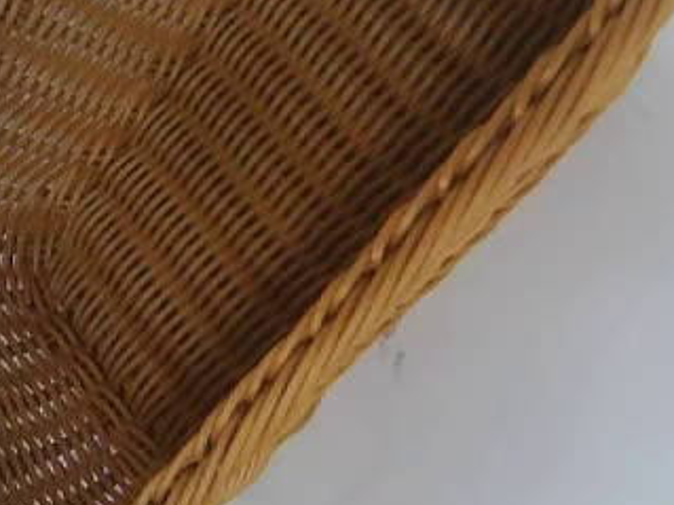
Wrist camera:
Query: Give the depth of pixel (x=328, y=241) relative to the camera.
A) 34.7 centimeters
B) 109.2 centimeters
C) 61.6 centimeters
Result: A)
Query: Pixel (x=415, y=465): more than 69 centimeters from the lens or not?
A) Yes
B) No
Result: B)
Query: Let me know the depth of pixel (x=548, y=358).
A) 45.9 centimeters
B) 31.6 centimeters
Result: B)
